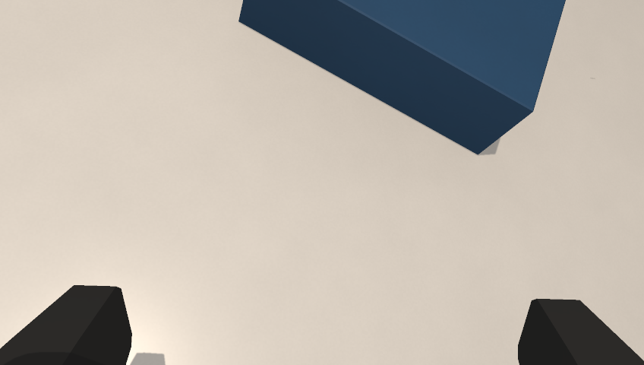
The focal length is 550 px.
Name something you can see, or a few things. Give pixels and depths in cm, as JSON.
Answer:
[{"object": "block", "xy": [426, 55], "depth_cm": 17.8}]

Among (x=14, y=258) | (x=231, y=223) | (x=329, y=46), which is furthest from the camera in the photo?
(x=329, y=46)

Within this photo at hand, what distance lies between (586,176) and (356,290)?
0.113m

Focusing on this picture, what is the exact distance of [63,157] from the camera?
0.167m

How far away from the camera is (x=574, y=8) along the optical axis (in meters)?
0.259

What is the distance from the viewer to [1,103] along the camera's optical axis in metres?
0.168

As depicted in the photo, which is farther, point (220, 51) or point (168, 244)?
point (220, 51)

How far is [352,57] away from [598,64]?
0.420ft

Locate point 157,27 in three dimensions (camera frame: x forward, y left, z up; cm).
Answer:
(19.3, 5.8, 5.4)

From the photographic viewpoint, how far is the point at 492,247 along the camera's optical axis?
0.648 feet

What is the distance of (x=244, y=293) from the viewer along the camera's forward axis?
6.56 inches

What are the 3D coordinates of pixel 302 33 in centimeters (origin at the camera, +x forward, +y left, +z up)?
(19.4, 0.7, 5.3)

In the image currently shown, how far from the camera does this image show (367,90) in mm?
205

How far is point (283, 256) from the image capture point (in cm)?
17.4

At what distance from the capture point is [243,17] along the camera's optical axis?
200mm

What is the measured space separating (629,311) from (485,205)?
0.066 meters

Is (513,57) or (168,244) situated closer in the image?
(168,244)

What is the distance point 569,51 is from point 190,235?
0.615ft
